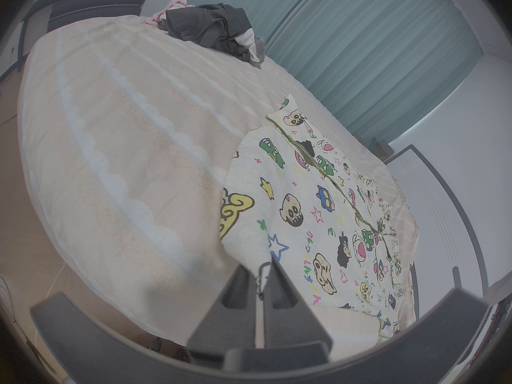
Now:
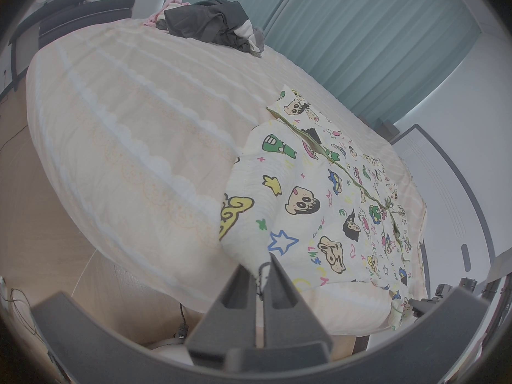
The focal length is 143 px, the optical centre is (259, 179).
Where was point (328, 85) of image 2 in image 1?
[326, 102]
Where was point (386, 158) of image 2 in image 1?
[379, 178]
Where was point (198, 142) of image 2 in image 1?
[166, 160]
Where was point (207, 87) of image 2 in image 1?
[192, 94]
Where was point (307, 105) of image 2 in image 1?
[304, 119]
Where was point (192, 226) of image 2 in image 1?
[145, 264]
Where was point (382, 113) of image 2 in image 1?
[377, 133]
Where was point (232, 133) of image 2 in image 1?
[210, 149]
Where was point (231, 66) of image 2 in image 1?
[226, 74]
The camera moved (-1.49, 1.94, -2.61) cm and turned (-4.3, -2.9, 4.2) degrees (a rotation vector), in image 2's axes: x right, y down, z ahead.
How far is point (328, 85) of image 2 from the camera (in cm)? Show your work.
In image 1: (326, 102)
Lens distortion: too large to triangulate
Depth ≈ 126.3 cm
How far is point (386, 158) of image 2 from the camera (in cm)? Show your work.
In image 1: (379, 178)
Lens distortion: too large to triangulate
Depth ≈ 64.6 cm
